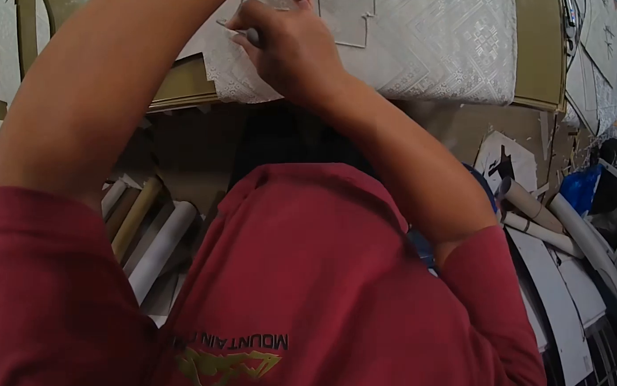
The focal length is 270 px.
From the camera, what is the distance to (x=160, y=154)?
133.5cm

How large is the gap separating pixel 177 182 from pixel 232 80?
1324 mm

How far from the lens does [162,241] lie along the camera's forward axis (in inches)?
51.71

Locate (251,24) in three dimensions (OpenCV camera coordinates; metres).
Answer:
(-0.045, -0.146, 0.200)

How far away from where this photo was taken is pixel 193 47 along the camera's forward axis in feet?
0.957

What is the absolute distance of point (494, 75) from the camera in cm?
28.1

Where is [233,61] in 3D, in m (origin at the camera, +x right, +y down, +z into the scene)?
(-0.090, -0.163, 0.300)

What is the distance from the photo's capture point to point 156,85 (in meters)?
0.142

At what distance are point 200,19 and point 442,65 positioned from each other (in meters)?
0.284

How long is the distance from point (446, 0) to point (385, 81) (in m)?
0.146

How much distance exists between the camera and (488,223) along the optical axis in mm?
244

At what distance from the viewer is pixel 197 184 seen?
4.874 ft

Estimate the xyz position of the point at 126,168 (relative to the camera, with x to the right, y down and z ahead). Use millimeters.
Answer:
(-1132, -143, 1422)

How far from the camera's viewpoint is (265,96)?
326 mm

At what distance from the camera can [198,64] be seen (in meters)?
0.301
